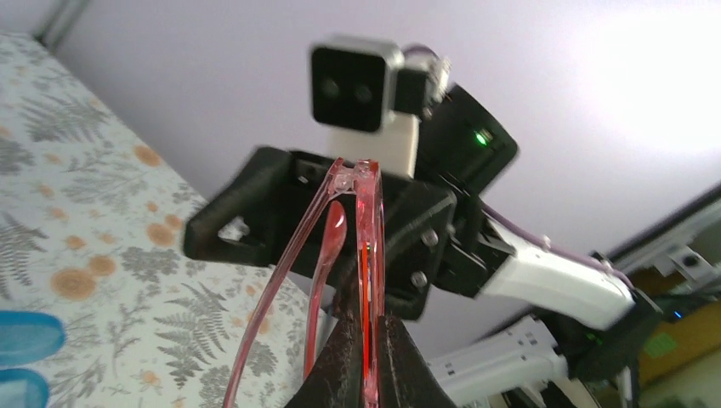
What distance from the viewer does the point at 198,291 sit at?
1.705ft

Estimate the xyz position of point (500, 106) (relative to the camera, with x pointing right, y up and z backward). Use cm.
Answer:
(23.7, 16.5, -62.8)

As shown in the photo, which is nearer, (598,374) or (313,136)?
(598,374)

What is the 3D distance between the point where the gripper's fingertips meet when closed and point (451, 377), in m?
0.40

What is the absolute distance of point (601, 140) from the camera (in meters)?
0.63

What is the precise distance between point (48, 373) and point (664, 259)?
85.9 centimetres

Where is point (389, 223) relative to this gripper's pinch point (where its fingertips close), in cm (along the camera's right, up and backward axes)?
(1.0, 2.6, -5.8)

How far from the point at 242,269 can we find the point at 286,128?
0.858 feet

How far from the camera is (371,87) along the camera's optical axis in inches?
6.97

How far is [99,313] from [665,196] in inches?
34.35

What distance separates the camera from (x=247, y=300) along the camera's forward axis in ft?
1.93

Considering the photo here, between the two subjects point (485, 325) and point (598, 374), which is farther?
point (485, 325)

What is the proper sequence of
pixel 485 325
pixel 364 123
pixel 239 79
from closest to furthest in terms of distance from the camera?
pixel 364 123 → pixel 239 79 → pixel 485 325

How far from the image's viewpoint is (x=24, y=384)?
307 millimetres

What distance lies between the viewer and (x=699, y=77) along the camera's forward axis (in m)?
0.58

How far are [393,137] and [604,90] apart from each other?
577mm

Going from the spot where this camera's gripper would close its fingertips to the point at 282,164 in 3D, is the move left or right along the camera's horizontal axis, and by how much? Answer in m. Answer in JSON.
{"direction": "left", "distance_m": 0.043}

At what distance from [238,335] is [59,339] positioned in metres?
0.25

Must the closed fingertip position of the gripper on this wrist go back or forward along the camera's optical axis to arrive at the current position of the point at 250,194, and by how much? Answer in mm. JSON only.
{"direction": "forward", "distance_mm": 75}

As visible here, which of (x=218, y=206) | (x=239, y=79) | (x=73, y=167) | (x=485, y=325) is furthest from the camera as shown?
(x=485, y=325)

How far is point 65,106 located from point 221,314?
0.40 metres

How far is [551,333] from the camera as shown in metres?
0.42

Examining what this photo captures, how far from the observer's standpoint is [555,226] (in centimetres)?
68.3

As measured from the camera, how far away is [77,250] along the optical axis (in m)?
0.42

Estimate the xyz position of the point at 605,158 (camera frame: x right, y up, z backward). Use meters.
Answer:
(0.427, 0.078, -0.639)

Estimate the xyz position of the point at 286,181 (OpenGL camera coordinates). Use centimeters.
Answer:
(-4.2, 1.2, -20.4)
